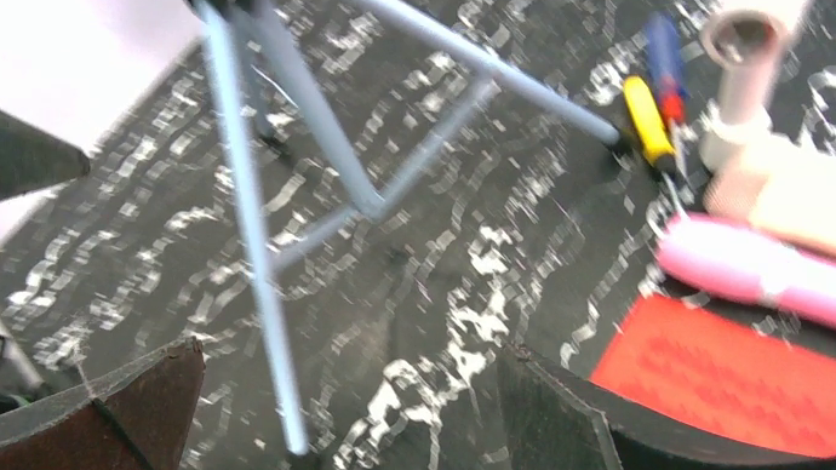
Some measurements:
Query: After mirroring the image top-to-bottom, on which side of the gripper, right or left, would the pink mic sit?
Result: right
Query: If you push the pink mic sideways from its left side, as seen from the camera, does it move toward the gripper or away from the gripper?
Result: away from the gripper
